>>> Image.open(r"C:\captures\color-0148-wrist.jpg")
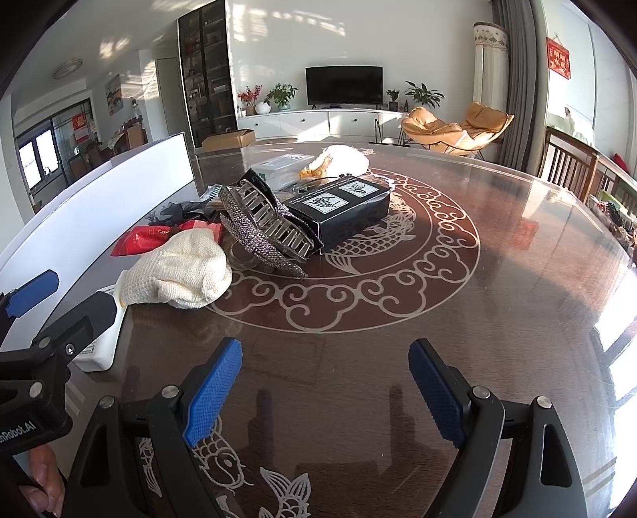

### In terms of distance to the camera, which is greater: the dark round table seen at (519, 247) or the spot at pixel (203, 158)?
the spot at pixel (203, 158)

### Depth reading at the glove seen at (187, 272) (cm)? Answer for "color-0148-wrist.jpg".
15.7cm

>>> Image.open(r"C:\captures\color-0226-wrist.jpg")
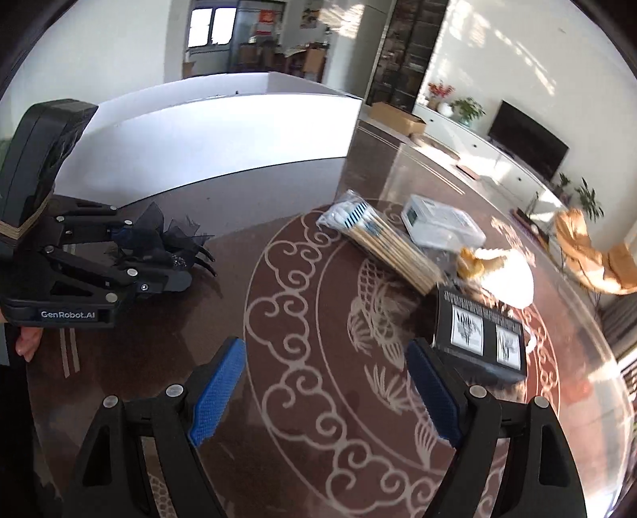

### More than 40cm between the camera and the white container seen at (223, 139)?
no

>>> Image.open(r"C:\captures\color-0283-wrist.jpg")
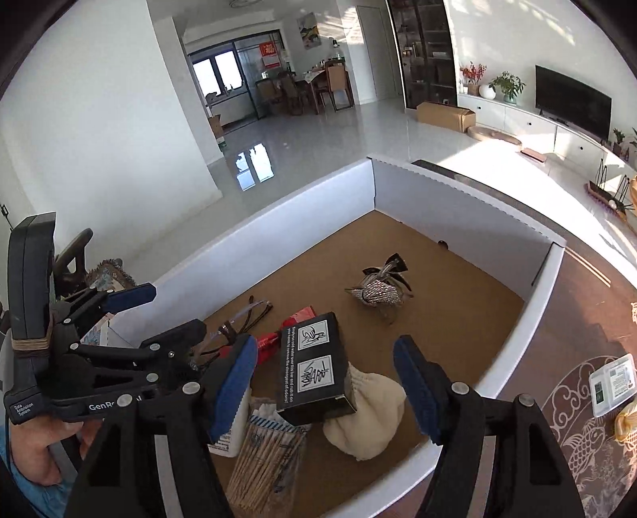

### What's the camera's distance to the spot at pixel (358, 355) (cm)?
23.0cm

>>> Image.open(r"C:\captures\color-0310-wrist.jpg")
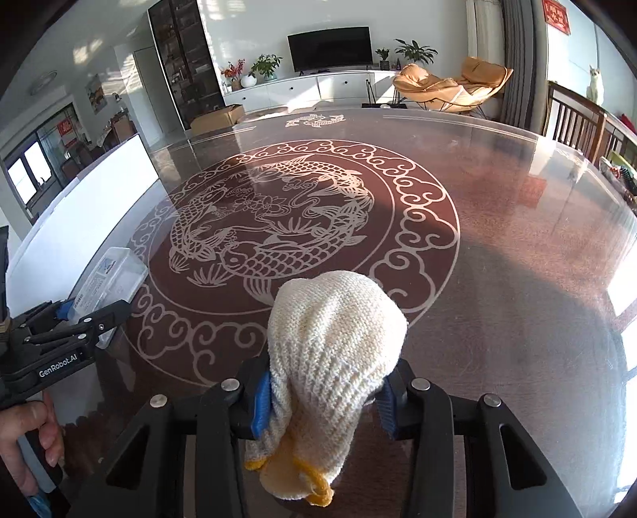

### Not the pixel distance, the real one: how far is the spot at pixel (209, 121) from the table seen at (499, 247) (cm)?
301.5cm

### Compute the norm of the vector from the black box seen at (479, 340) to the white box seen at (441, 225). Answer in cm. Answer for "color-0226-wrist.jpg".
13.1cm

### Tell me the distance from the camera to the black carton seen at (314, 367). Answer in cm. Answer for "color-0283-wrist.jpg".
18.8cm

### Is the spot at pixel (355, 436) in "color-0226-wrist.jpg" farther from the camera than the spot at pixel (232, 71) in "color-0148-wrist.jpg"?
no

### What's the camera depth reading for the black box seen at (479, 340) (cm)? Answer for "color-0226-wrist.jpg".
13.8cm

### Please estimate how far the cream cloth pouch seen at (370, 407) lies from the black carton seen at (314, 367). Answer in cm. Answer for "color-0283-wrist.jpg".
5.7cm

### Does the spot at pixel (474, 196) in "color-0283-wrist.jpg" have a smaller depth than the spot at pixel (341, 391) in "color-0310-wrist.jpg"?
no

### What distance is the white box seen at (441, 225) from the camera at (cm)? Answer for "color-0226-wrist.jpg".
23.1cm

